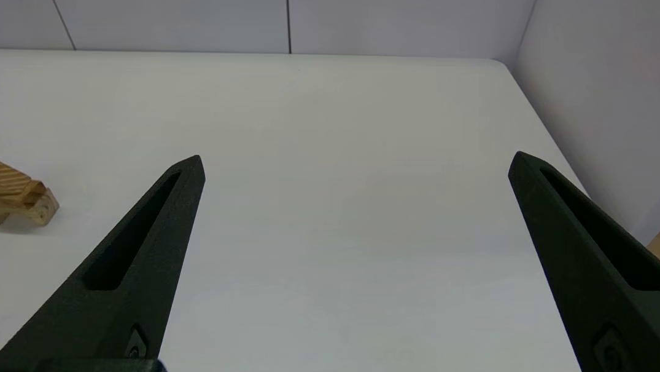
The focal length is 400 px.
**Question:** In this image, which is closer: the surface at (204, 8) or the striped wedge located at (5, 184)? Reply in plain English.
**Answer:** Going with the striped wedge located at (5, 184).

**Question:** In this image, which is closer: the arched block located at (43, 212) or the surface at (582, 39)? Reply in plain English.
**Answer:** Going with the arched block located at (43, 212).

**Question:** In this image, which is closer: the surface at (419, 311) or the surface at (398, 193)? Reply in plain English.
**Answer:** Going with the surface at (419, 311).

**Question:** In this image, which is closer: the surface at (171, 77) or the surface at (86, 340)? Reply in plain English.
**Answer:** Going with the surface at (86, 340).

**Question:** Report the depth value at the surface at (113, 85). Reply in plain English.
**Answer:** The camera is 66.3 cm from the surface at (113, 85).

